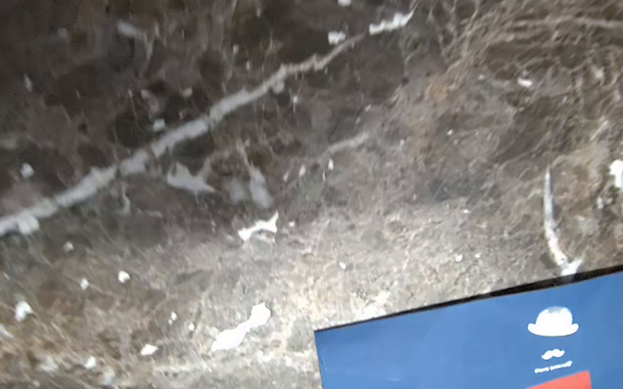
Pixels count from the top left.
the spot at (230,208) distance from viewpoint	6.6 inches
the spot at (610,380) distance to camera	7.8 inches
distance camera to the spot at (249,15)	6.2 inches
straight-line distance the spot at (249,15) to the spot at (358,316)	4.9 inches
depth of the spot at (387,168)	6.8 inches
the spot at (358,316) depth estimate	7.2 inches
range to the spot at (518,99)	6.8 inches
